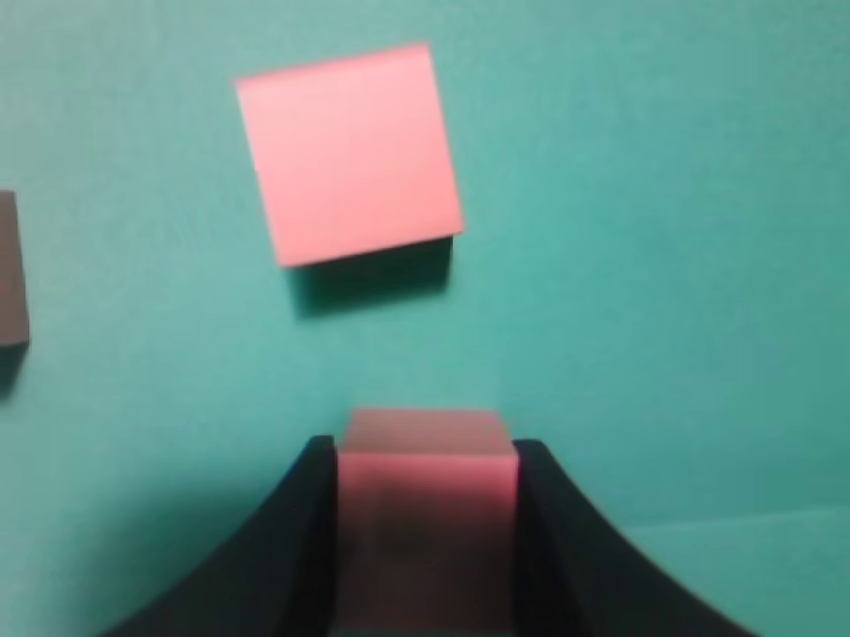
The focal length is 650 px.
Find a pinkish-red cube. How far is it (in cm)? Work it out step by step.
Location: (425, 518)
Endpoints: (338, 519), (513, 525)
Apparent size = √((513 - 338)² + (525 - 519)²) = 175 px
Real size ≈ 2.8 cm
Distance from the camera = focal length × real size / apparent size = 650 × 2.8 / 175 = 10.4 cm
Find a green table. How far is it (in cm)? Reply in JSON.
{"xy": [663, 264], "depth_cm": 13.0}
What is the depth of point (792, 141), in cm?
12.9
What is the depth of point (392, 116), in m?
0.101
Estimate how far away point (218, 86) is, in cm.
12.6
